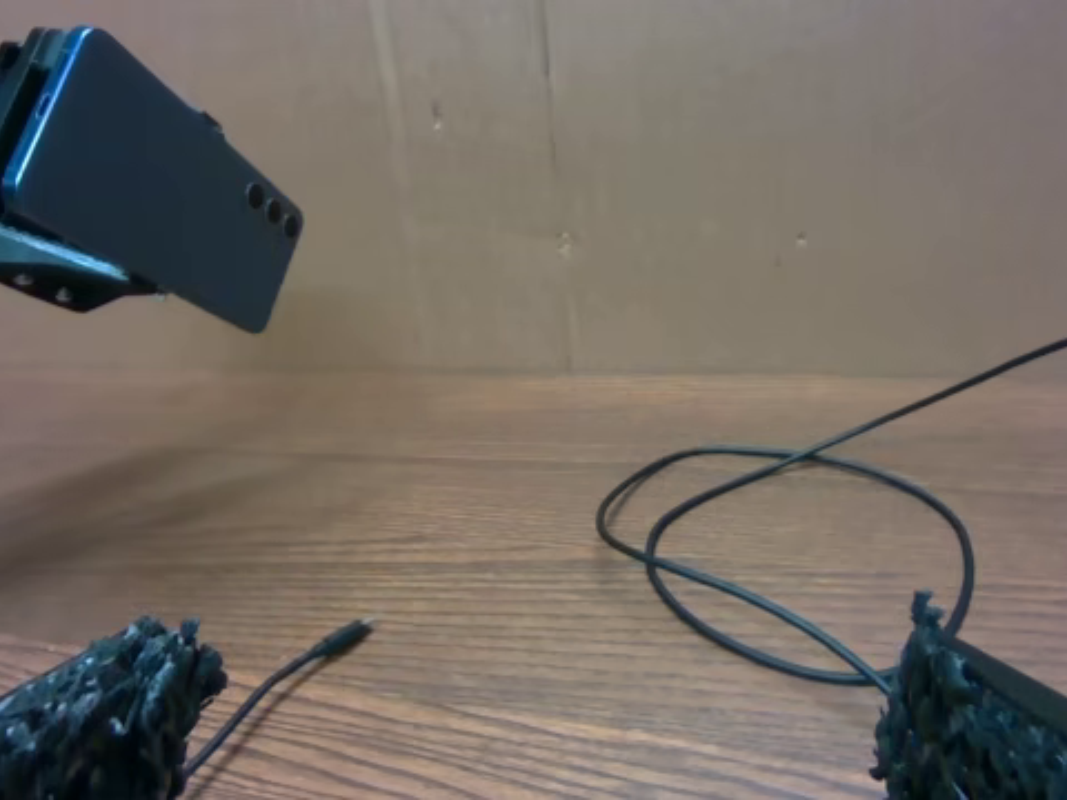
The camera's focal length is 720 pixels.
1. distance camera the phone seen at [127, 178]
294 millimeters
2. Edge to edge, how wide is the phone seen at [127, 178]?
78 millimeters
